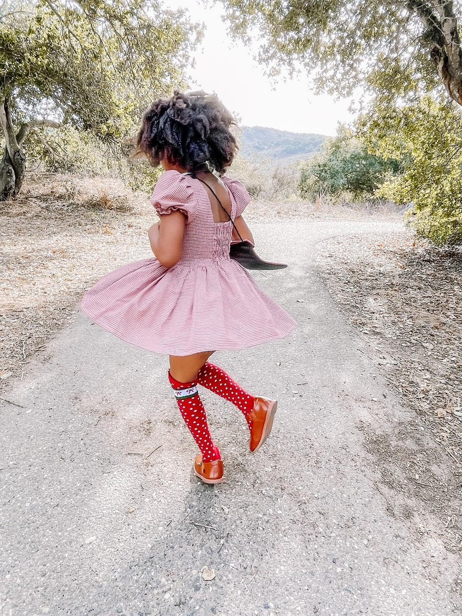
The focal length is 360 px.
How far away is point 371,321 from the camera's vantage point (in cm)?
393

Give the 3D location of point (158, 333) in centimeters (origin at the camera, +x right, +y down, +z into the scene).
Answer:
(-30, 11, 150)

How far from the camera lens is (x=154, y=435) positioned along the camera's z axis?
219 cm

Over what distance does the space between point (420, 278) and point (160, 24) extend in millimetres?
5733

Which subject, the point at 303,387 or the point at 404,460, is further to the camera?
the point at 303,387

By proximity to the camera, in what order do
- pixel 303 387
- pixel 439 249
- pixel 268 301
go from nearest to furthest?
1. pixel 268 301
2. pixel 303 387
3. pixel 439 249

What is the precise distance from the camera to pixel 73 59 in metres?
6.11

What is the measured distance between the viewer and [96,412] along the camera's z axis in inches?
93.7

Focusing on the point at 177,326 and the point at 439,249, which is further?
the point at 439,249

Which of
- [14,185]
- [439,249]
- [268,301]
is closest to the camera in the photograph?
[268,301]

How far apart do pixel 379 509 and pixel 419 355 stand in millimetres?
1867

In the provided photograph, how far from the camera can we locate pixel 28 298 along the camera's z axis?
414 cm

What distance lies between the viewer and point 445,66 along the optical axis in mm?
4848

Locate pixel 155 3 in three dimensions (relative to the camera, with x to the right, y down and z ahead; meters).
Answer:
(-1.17, -4.73, 5.57)

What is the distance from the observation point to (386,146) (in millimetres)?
5562

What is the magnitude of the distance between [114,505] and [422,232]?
21.4 feet

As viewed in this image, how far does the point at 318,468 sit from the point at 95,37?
6974 mm

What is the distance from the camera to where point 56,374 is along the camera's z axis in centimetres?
278

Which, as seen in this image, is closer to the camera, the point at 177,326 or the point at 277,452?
the point at 177,326

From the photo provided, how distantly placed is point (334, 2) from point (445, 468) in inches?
242

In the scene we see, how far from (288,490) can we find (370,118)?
5.90m

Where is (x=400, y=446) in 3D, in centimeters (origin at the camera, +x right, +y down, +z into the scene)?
(103, 84, 218)

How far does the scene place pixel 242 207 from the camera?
1.81m
